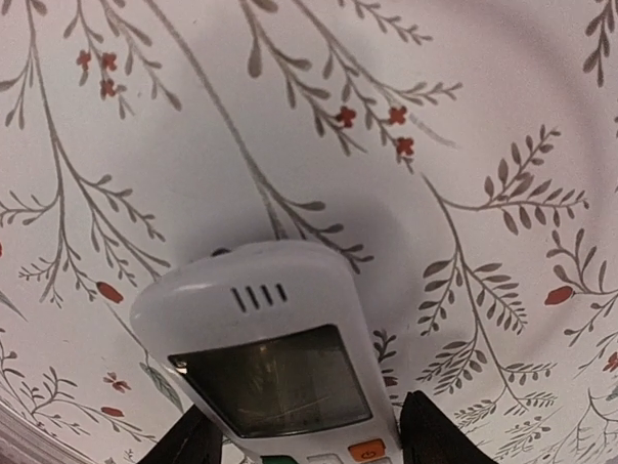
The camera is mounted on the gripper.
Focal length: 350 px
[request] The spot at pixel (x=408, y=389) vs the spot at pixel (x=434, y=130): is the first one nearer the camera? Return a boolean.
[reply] false
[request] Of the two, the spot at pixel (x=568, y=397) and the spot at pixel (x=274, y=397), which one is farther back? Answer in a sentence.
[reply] I'd go with the spot at pixel (x=568, y=397).
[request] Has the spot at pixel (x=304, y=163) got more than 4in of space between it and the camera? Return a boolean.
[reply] false
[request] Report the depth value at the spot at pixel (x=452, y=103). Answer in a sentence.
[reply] The depth is 2.4in.
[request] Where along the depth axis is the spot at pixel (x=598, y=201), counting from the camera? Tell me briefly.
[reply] 2.8in from the camera.
